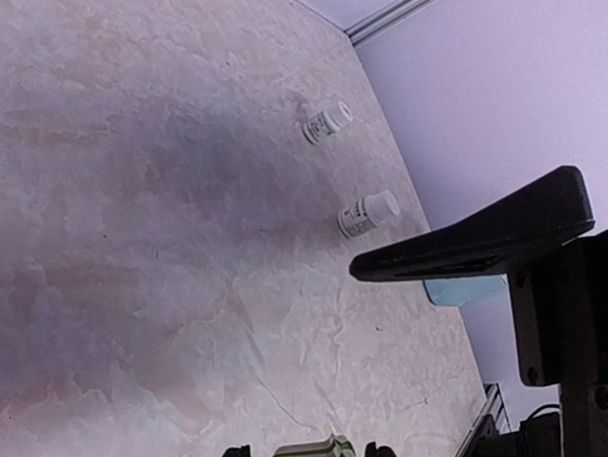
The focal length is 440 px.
The surface at x=507, y=121 sits 71.2 centimetres from the camera.
The surface at x=280, y=43 and the surface at x=474, y=367 sit about 56.6 centimetres from each other.
Relative to the camera, the surface at x=451, y=134 sits at a depth of 76.9 centimetres.
From the lens, the surface at x=474, y=367 is about 65.9 centimetres away.
